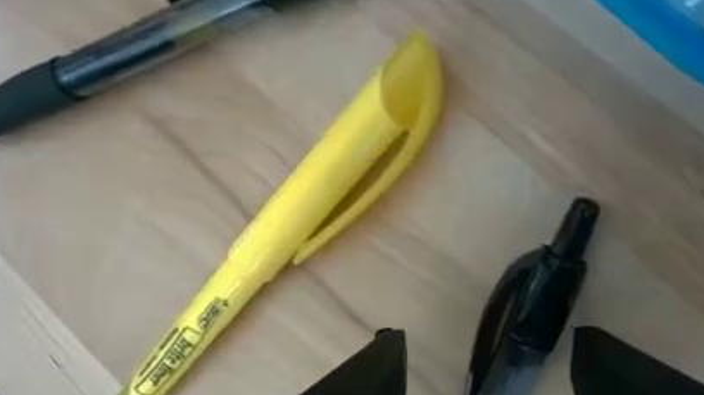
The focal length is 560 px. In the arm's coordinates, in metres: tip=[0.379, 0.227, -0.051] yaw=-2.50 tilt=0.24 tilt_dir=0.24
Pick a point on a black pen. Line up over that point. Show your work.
Black pen: pixel (532, 297)
Where the gripper would land: (493, 342)
Offset right in the image ≈ 0.006 m
Offset up in the image ≈ 0.010 m
Image right, in the arm's axes = (cos(yaw), sin(yaw)) = (cos(-2.50), sin(-2.50)) = (-0.801, -0.598)
Image up, in the arm's axes = (-sin(yaw), cos(yaw)) = (0.598, -0.801)
Move = offset right × image right + offset up × image up = 0.006 × (-0.801, -0.598) + 0.010 × (0.598, -0.801) = (0.001, -0.012) m
Goal = tip + move = (0.379, 0.227) + (0.001, -0.012) = (0.380, 0.215) m
Length of the move = √(0.001² + (-0.012)²) = 0.012 m
Lined up already (within 0.02 m)? 0.012 < 0.02, so yes
